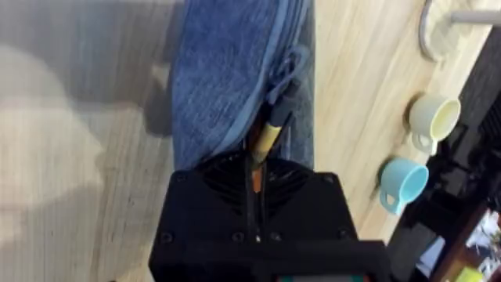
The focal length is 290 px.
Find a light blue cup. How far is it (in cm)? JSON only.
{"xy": [403, 184], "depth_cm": 36.3}
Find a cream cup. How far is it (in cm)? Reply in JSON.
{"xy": [434, 121], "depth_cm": 37.4}
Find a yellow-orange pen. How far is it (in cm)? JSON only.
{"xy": [266, 139], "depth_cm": 17.7}
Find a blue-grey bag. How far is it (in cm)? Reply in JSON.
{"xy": [226, 70], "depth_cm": 17.5}
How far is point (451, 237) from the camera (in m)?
1.076
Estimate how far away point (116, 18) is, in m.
0.185
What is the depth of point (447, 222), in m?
1.150
